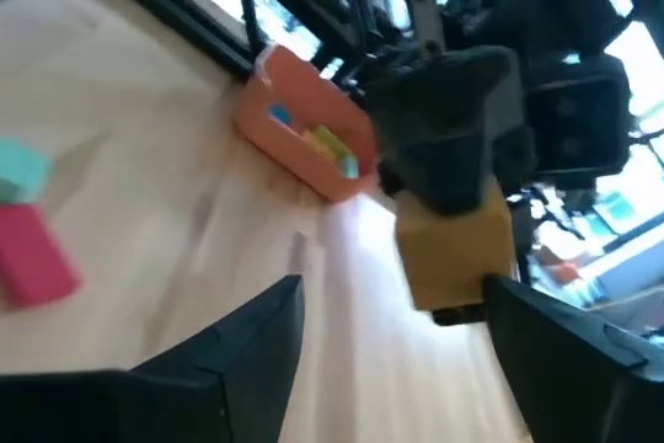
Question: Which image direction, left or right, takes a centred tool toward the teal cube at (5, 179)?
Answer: Left.

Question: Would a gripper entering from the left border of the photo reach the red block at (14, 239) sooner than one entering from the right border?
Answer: Yes.

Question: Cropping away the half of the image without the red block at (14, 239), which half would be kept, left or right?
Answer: Left.

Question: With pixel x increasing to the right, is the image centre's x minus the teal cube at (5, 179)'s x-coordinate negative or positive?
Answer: Positive.

